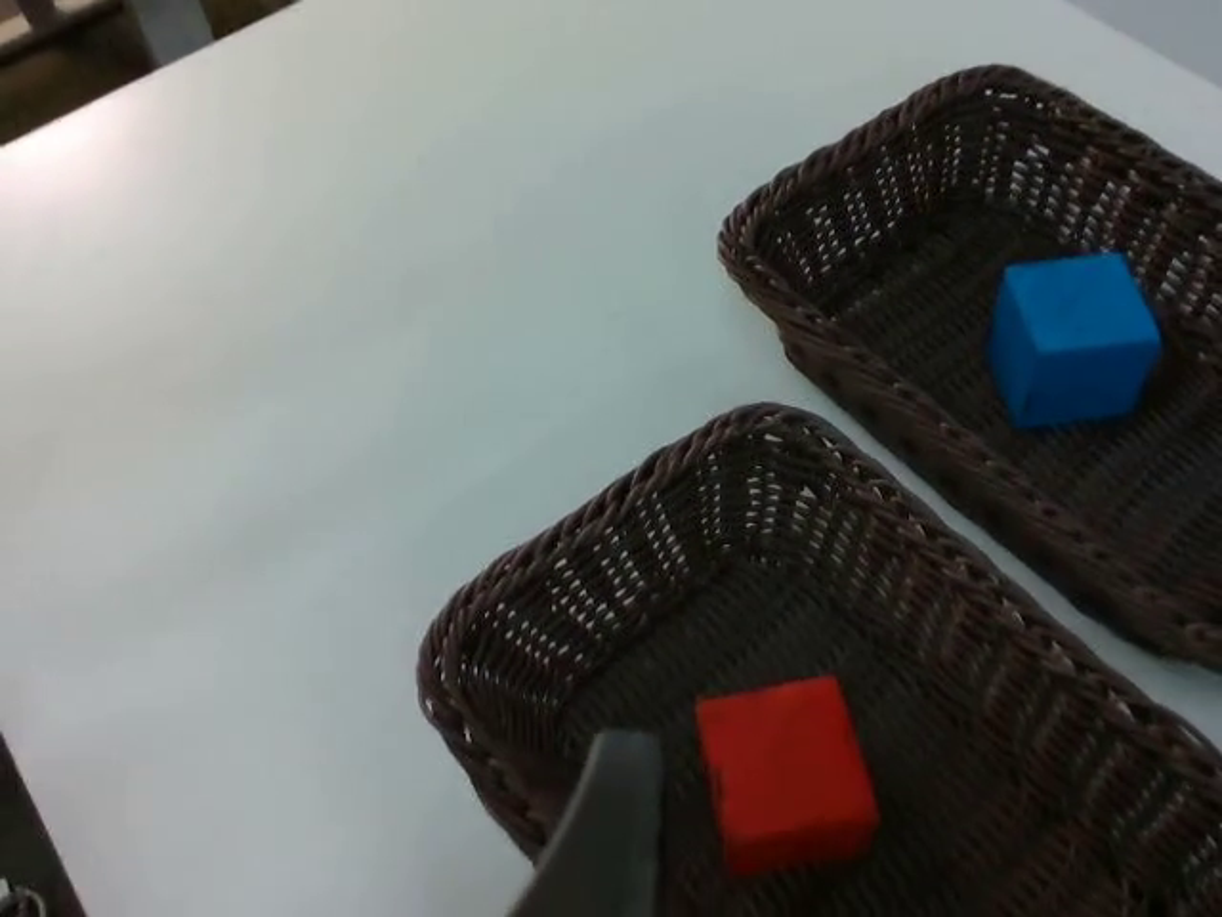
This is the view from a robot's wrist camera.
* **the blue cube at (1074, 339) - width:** 2.9in
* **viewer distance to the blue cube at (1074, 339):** 18.4in
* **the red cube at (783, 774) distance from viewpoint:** 15.1in
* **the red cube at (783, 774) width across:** 2.0in
